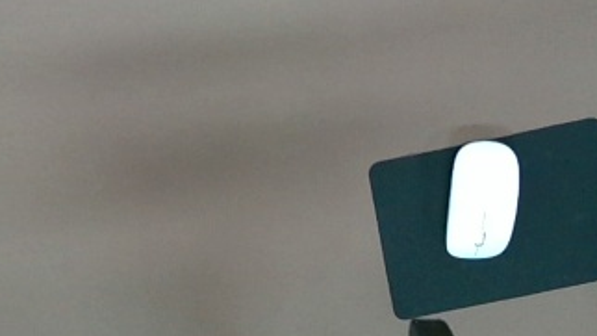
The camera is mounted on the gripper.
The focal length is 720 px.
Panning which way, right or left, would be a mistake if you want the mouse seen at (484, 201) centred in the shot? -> left
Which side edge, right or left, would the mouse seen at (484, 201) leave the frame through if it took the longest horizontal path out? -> left
